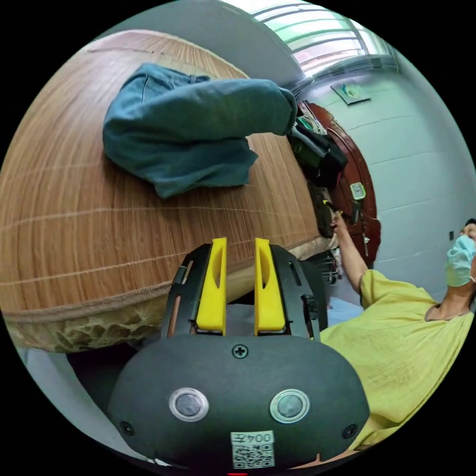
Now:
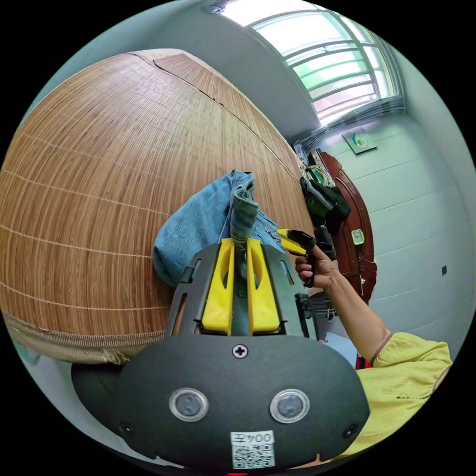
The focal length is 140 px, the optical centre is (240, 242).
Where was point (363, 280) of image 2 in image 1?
[366, 239]
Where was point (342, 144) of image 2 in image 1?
[331, 94]
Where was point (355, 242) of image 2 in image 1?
[355, 197]
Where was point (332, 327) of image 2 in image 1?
[337, 292]
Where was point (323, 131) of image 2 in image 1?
[309, 82]
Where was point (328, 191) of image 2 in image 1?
[318, 137]
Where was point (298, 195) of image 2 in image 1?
[281, 139]
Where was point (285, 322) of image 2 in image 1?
on the gripper
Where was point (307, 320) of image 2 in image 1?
on the gripper
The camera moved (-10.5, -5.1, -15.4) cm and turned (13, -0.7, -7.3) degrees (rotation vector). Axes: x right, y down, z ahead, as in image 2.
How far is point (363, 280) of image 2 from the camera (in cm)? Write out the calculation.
Match in image 1: (366, 239)
Lens distortion: too large to triangulate
Estimated depth ≈ 118.6 cm
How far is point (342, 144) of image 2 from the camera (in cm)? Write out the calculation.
Match in image 1: (331, 94)
Lens distortion: too large to triangulate
Estimated depth ≈ 162.1 cm
